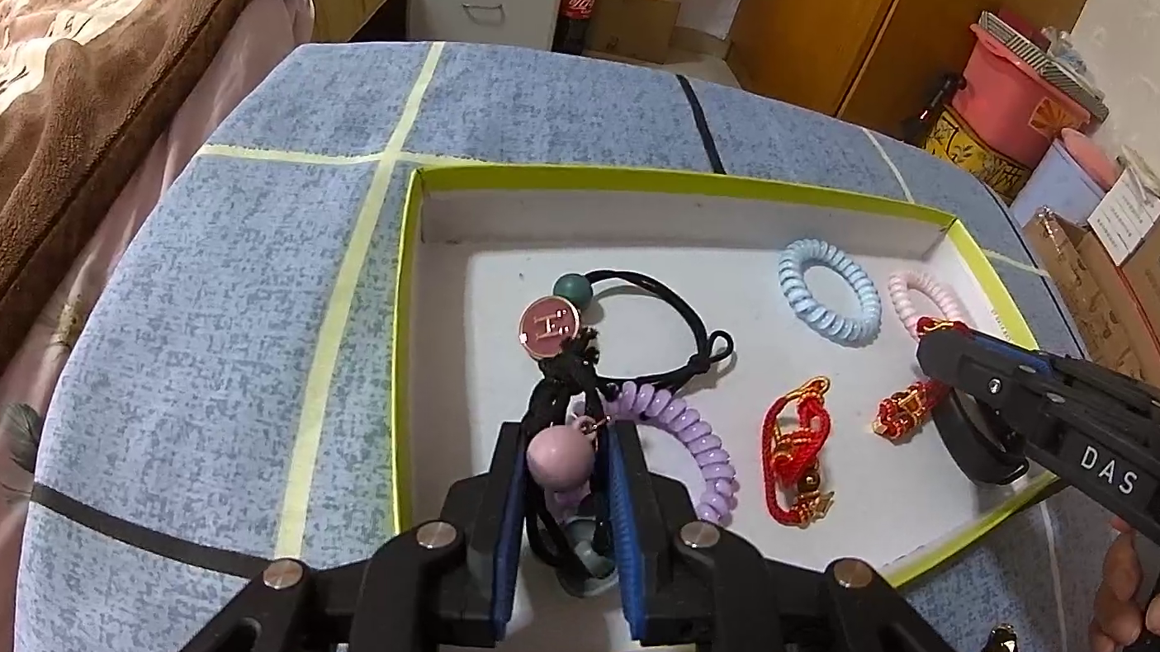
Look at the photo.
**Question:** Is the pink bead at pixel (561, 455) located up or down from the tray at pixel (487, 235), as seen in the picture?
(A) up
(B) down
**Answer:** B

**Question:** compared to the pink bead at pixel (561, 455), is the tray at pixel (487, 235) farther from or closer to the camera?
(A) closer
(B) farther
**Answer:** B

